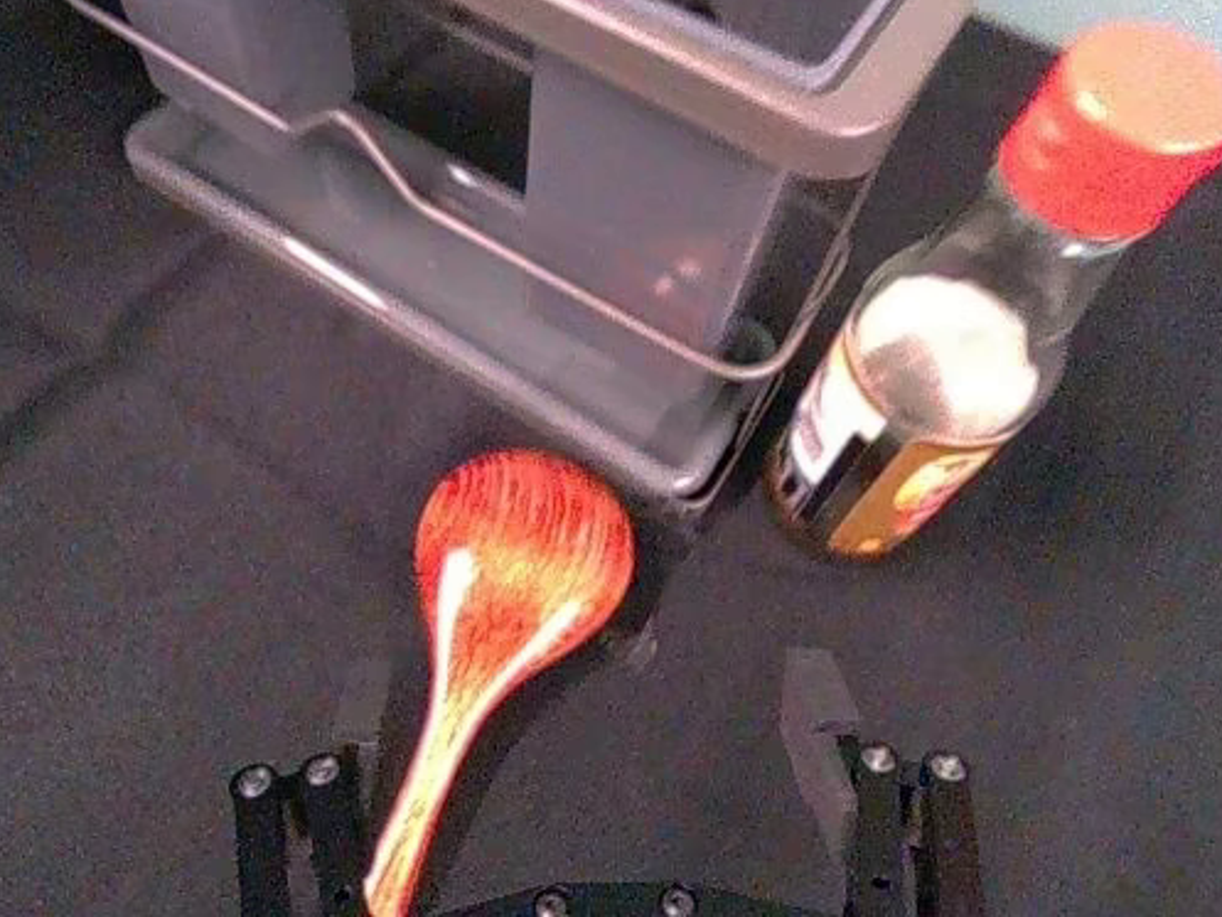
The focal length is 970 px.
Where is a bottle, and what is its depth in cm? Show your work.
Pixel: (950, 350)
Edge pixels: (934, 234), (1065, 346)
Span in the image = sqrt((1065 - 934)^2 + (346 - 234)^2) = 172 px
Real span: about 3.5 cm
Distance = focal length * real span / span in the image = 970 * 3.5 / 172 = 19.7 cm
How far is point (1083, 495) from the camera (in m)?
0.31
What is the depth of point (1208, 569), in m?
0.29
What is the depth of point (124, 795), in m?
0.25
